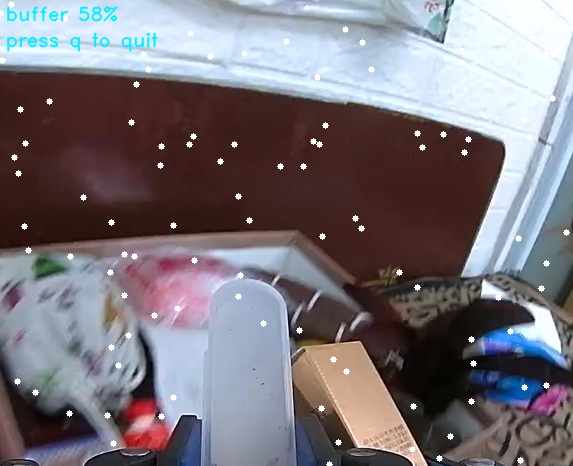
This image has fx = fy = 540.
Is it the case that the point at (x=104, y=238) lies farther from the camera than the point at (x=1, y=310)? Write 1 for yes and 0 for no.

1

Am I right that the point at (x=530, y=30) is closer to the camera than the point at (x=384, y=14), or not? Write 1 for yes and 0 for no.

0

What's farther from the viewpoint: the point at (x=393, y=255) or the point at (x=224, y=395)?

The point at (x=393, y=255), by depth.

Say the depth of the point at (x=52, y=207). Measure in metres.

The point at (x=52, y=207) sits about 0.404 m away.

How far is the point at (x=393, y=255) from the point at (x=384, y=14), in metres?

My estimate is 0.329 m.

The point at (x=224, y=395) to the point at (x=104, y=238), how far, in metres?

Somewhere around 0.330 m.

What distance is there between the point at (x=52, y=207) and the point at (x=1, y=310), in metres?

Roughly 0.143 m in a straight line.

